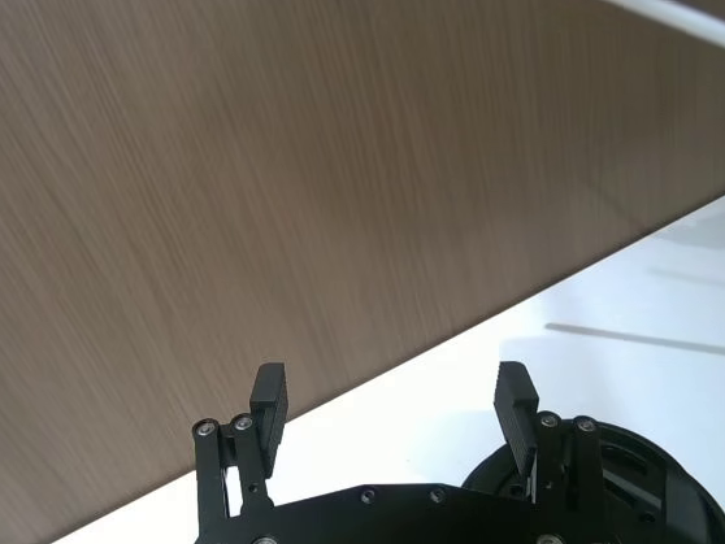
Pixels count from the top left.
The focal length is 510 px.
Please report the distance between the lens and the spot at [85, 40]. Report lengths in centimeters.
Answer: Around 29 centimeters.
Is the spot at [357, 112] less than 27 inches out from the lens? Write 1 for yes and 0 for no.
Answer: 1
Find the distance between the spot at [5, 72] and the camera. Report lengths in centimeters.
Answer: It's about 28 centimeters away.
